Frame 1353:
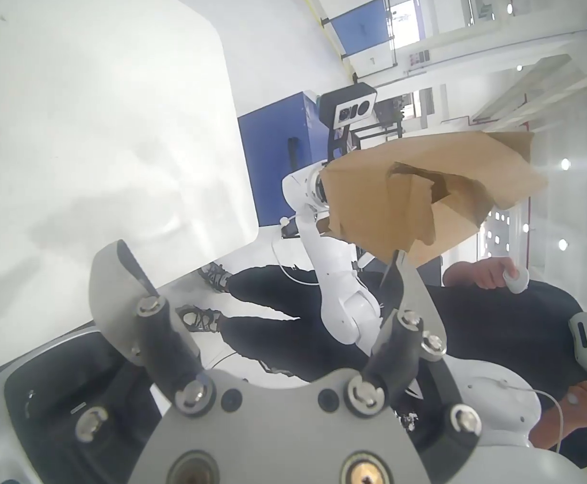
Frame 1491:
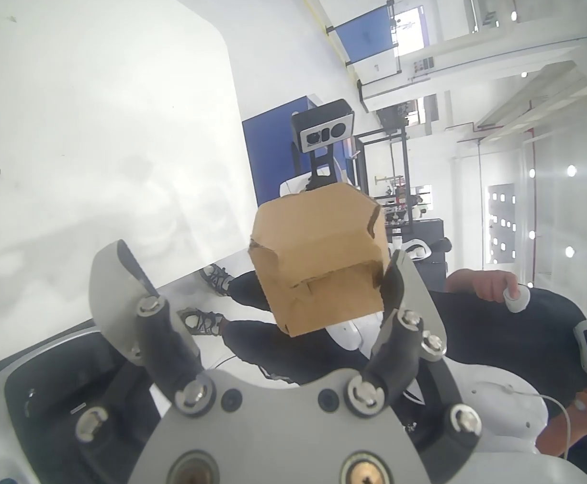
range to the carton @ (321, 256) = 0.4 ft
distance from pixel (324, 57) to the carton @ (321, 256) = 15.6 ft
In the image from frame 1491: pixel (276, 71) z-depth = 7.6 ft
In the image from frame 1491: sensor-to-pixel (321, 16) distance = 11.7 ft
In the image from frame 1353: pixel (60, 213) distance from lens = 0.9 ft
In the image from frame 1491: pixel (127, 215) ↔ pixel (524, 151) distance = 26.5 ft
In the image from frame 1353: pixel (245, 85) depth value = 6.2 ft
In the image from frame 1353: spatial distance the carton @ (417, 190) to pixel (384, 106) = 25.1 ft
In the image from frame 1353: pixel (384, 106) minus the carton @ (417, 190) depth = 20.3 ft
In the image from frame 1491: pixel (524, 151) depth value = 17.7 ft
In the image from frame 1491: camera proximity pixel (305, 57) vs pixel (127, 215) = pixel (127, 215)
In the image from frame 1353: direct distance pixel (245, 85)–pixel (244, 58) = 0.9 ft
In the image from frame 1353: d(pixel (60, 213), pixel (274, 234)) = 6.0 ft
